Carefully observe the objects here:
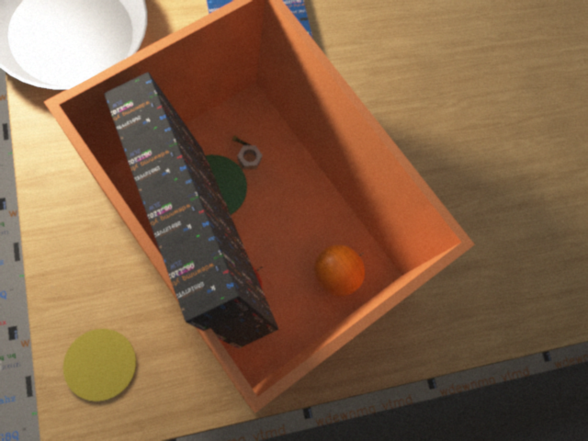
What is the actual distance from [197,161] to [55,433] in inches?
15.66

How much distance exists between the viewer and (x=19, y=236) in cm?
156.9

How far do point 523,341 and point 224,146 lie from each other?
53.4cm

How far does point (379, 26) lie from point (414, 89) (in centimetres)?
12.8

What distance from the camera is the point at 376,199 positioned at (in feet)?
2.47

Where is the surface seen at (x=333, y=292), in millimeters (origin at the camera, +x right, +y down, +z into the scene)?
(54, 99, 765)

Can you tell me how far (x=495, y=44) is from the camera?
96.5cm

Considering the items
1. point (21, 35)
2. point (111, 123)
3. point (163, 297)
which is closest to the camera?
point (111, 123)

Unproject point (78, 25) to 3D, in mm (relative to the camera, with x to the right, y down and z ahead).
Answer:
(-338, -306, 875)

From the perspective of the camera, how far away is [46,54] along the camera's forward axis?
2.804ft

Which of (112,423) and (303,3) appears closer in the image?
(112,423)

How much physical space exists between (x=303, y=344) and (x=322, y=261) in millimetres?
123

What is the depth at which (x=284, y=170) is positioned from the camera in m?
0.85

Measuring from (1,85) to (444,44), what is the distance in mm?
1357

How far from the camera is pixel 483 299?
838mm

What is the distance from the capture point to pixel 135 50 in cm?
83.0

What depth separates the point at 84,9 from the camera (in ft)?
2.90

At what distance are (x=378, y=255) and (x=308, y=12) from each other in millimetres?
428

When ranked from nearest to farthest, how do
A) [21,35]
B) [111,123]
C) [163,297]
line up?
[111,123] < [163,297] < [21,35]

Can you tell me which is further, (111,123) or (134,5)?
(134,5)

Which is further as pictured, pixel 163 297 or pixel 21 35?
pixel 21 35

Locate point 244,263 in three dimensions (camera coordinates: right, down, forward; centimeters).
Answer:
(-5.8, 5.1, 66.2)

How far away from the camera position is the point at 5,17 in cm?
85.3
